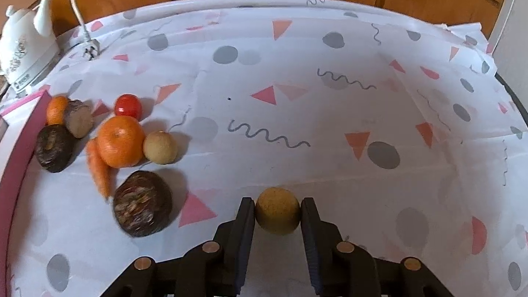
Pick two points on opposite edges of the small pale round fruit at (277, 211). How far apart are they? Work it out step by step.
True size ≈ 2.6 cm
Edges: (277, 187), (277, 234)
Apparent size = 234 − 187 = 47 px
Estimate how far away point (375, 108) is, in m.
0.209
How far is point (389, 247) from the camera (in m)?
0.126
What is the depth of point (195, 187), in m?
0.148
